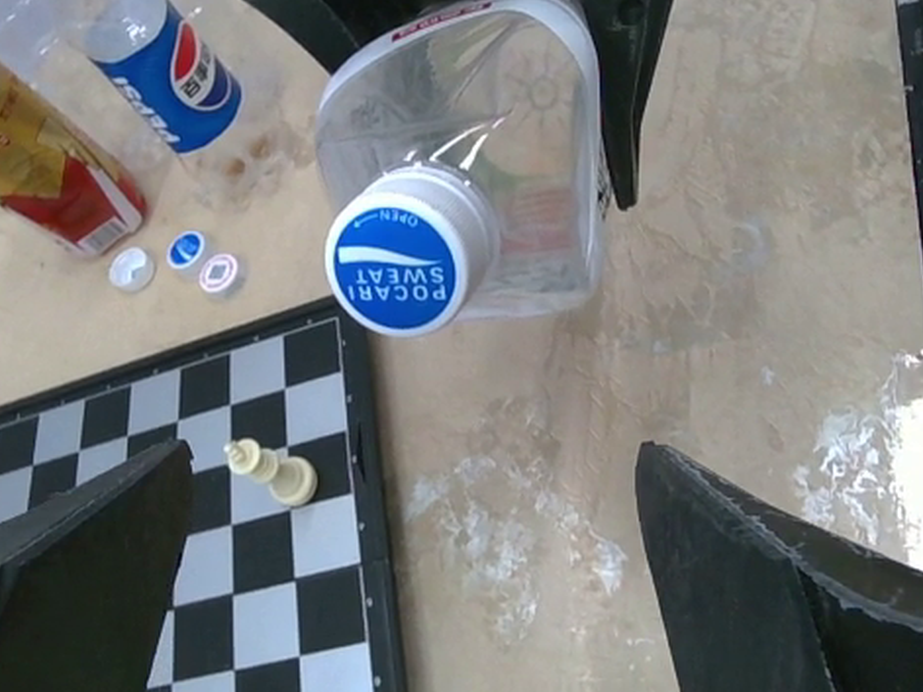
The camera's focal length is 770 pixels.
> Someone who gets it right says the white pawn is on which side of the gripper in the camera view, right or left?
left
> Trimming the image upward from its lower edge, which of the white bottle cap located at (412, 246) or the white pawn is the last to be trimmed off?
the white bottle cap
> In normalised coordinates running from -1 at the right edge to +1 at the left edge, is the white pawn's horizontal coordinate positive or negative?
positive
